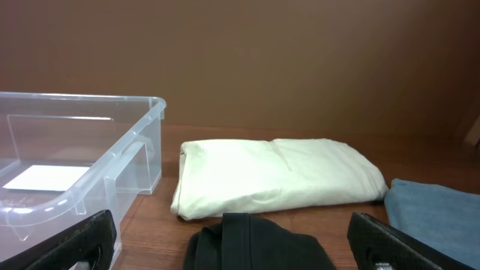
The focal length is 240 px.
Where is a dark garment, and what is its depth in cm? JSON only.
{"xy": [244, 244], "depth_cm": 25.0}
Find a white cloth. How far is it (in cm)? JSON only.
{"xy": [249, 176], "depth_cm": 37.1}
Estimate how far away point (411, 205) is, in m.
0.330
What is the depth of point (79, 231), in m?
0.073
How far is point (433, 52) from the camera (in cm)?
54.1
